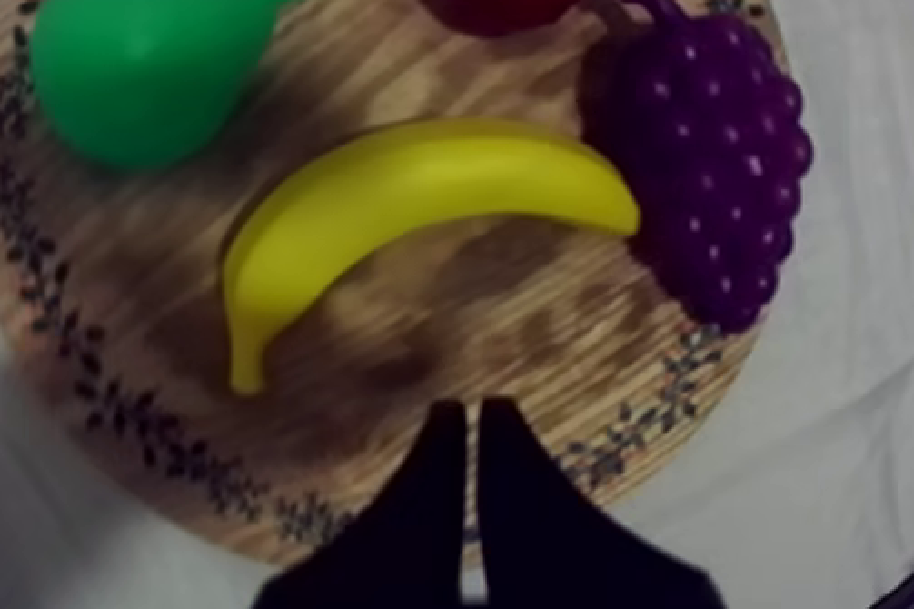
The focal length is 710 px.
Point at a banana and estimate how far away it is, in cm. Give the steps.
Position in the image: (420, 175)
Endpoints: (226, 300), (586, 147)
Apparent size = √((586 - 226)² + (300 - 147)²) = 391 px
True size ≈ 12.9 cm
Depth = focal length · true size / apparent size = 710 · 12.9 / 391 = 23.4 cm
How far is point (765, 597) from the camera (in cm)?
32.7
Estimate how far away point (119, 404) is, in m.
0.229
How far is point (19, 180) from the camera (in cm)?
20.9
